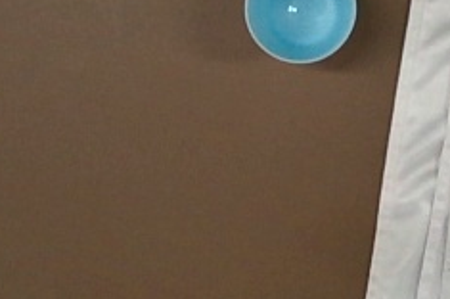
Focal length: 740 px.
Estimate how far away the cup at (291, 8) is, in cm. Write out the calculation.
True size ≈ 8.5 cm
Edge pixels: (244, 8), (357, 8)
Size in the image = 357 − 244 = 113 px
Distance from the camera = focal length × true size ÷ size in the image = 740 × 8.5 ÷ 113 = 55.7 cm
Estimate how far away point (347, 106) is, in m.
0.602
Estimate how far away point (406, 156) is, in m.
0.603
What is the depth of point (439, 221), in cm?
60.4
